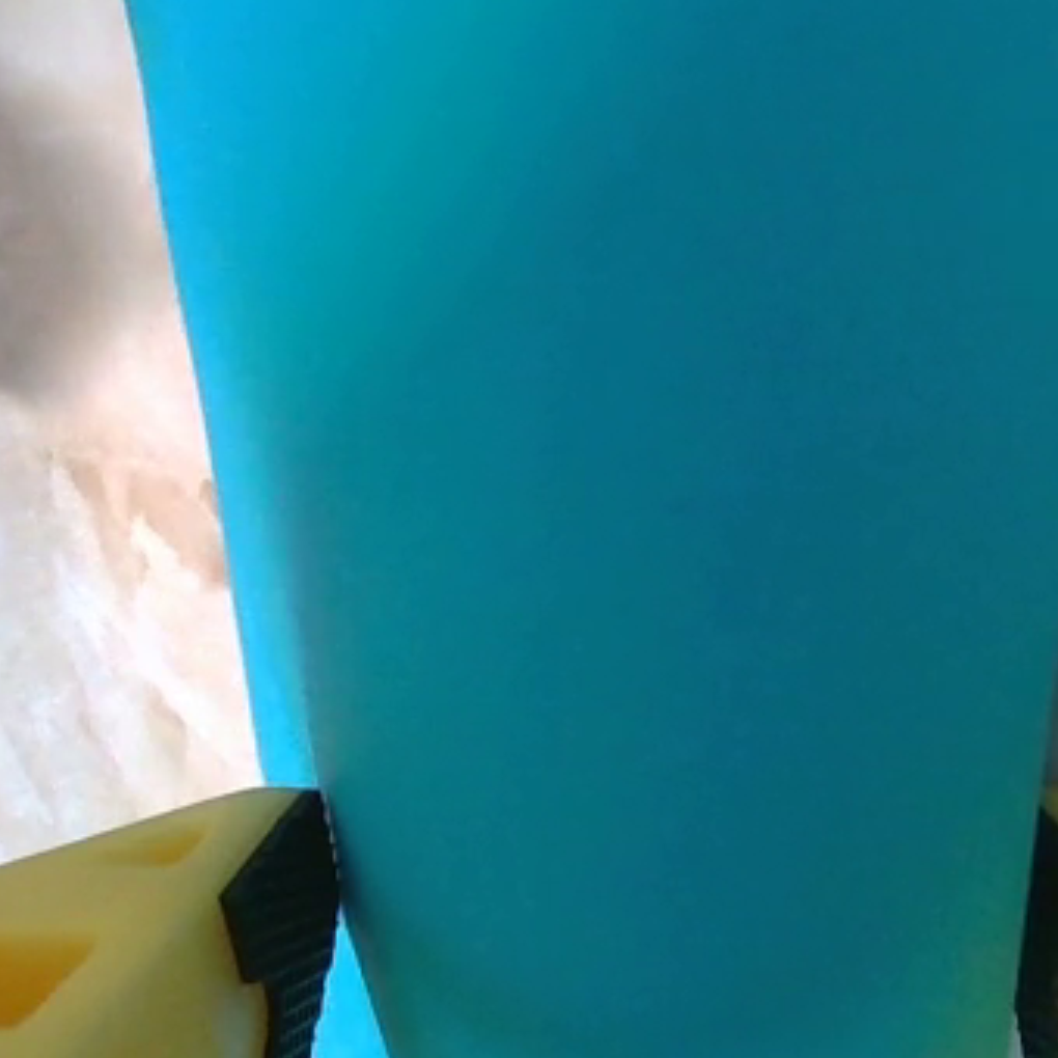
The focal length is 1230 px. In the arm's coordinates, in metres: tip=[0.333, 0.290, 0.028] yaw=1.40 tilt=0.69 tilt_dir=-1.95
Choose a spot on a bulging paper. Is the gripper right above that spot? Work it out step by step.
Bulging paper: at (630, 309)
Where the gripper would land: (668, 846)
Gap right in the picture: about 0.008 m, ignoring height (the point only appears left of the landing spot because of the viewpoint)
Gap up in the picture: about 0.046 m
Picture right, in the arm's axes = (cos(yaw), sin(yaw)) = (cos(1.40), sin(1.40)) = (0.170, 0.985)
Picture up, in the arm's axes = (-sin(yaw), cos(yaw)) = (-0.985, 0.170)
Move = gap right * picture right + gap up * picture up = 0.008 * (0.170, 0.985) + 0.046 * (-0.985, 0.170) = (-0.044, 0.016) m
Goal = tip + move = (0.333, 0.290) + (-0.044, 0.016) = (0.289, 0.306) m
Length of the move = sqrt((-0.044)^2 + 0.016^2) = 0.047 m
Lined up (within 0.02 m)? 0.047 >= 0.02, so no
